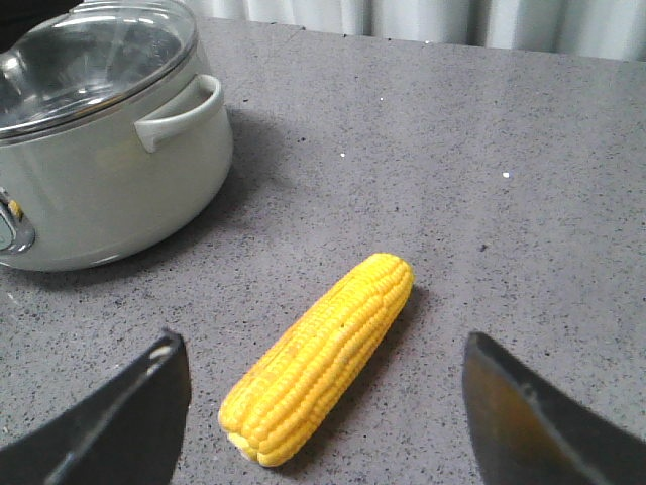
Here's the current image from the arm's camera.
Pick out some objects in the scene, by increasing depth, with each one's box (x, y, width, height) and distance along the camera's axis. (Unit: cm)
yellow corn cob: [218, 254, 196, 213]; 25.4 cm
gray pot: [0, 0, 232, 271]; 33.0 cm

